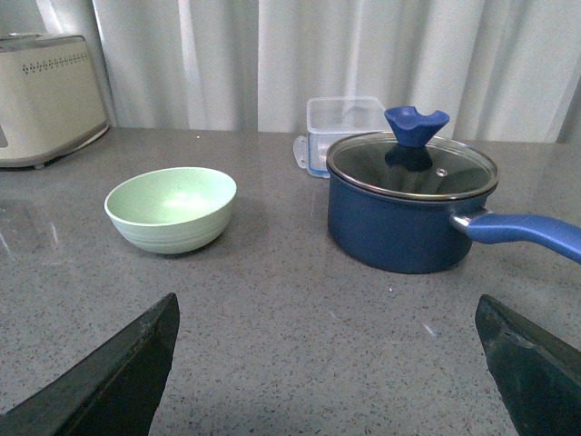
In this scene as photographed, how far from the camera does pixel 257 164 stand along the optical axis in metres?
0.613

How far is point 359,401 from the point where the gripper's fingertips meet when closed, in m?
0.179

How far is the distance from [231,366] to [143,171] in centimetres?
42.4

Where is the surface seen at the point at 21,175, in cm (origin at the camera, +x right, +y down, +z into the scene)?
(-42.9, -7.4, 56.9)

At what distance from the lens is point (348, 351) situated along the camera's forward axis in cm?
28.0

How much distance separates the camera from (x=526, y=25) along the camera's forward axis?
625 millimetres

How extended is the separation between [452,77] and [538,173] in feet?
0.749

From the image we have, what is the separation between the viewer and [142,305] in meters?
0.323

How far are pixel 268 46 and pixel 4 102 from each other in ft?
1.430

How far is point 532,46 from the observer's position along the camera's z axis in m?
0.638

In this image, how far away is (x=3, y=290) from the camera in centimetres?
34.0

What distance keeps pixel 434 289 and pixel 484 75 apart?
0.538 metres

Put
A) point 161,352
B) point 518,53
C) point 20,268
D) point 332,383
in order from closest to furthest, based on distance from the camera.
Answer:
point 161,352
point 332,383
point 20,268
point 518,53

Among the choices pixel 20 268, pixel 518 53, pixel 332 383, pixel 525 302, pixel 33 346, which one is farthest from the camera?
pixel 518 53

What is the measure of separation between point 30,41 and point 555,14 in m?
0.871

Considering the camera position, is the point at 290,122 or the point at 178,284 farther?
the point at 290,122

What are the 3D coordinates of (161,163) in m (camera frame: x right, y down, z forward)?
(-0.223, -0.102, 0.619)

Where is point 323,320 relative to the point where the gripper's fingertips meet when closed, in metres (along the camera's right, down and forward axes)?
(0.020, 0.061, 0.207)

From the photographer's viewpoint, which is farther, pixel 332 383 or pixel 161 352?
pixel 332 383

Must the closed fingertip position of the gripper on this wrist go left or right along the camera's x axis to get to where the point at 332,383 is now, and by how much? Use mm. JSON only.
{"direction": "right", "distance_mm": 22}

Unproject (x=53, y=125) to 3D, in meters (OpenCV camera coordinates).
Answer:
(-0.407, -0.165, 0.613)

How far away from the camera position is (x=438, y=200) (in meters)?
0.309

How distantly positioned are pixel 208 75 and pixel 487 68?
539mm

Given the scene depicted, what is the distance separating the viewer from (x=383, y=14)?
622 mm

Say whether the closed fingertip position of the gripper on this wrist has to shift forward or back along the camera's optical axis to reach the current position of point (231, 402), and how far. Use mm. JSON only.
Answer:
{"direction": "forward", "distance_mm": 142}

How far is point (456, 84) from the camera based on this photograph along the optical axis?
67.1 centimetres
